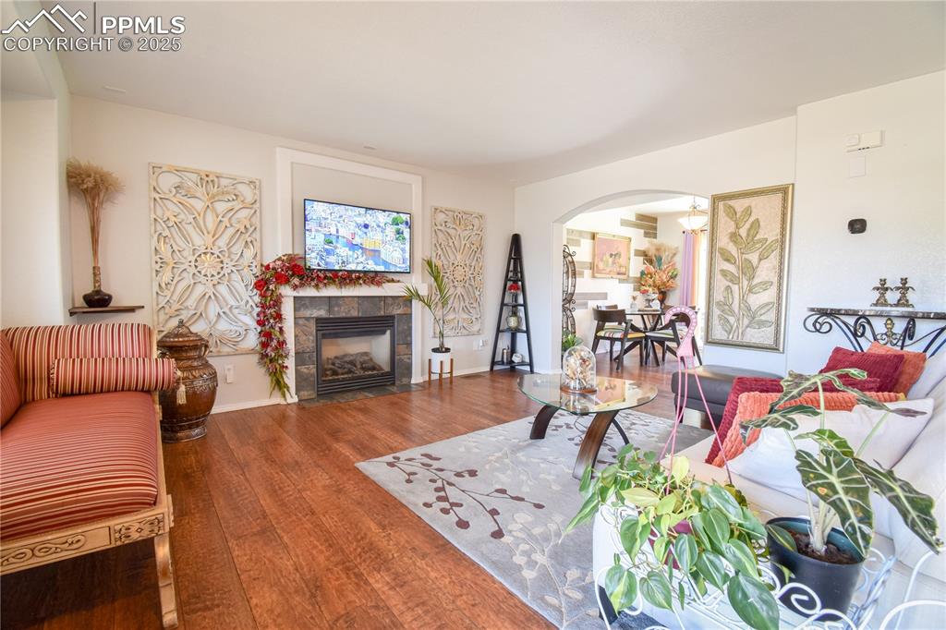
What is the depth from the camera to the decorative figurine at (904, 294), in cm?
246.7
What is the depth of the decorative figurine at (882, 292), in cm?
259.6
